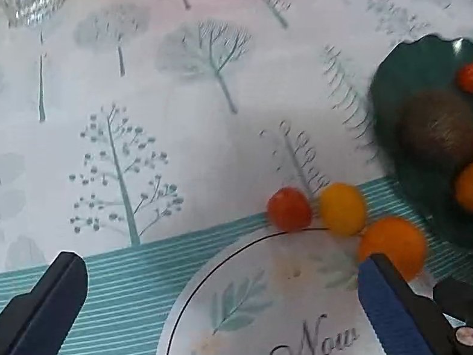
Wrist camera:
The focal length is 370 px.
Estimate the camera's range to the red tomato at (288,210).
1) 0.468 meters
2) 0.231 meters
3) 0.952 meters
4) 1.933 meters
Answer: 2
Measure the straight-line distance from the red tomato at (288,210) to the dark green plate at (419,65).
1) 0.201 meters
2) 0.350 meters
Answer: 1
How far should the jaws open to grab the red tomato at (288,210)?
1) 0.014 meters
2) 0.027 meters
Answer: 2
